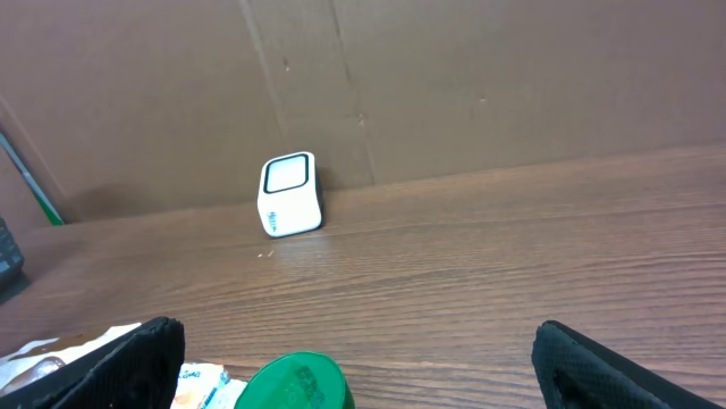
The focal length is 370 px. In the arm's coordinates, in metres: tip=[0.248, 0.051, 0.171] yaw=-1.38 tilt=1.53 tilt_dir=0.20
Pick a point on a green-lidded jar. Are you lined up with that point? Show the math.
Green-lidded jar: at (298, 382)
Spot straight below the gripper: below the picture
Gap right in the picture ≈ -0.057 m
Gap up in the picture ≈ 0.066 m
Picture right, in the arm's axes = (cos(yaw), sin(yaw)) = (cos(-1.38), sin(-1.38)) = (0.190, -0.982)
Picture up, in the arm's axes = (-sin(yaw), cos(yaw)) = (0.982, 0.190)
Move = gap right × picture right + gap up × picture up = -0.057 × (0.190, -0.982) + 0.066 × (0.982, 0.190) = (0.054, 0.069) m
Target = tip + move = (0.248, 0.051) + (0.054, 0.069) = (0.302, 0.120) m
Distance to move = √(0.054² + 0.069²) = 0.088 m
Lined up (within 0.02 m)? 0.088 ≥ 0.02, so no
